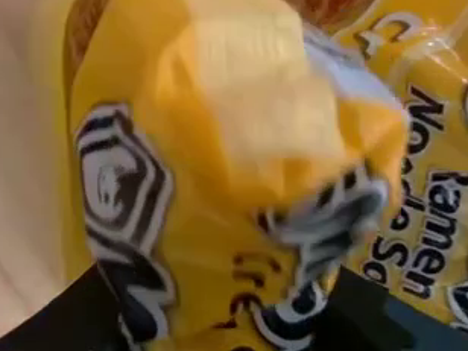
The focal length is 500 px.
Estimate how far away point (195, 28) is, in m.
0.06
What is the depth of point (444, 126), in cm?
10.7
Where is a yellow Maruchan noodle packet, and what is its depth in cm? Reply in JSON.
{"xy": [239, 131], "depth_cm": 5.8}
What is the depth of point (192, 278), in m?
0.07
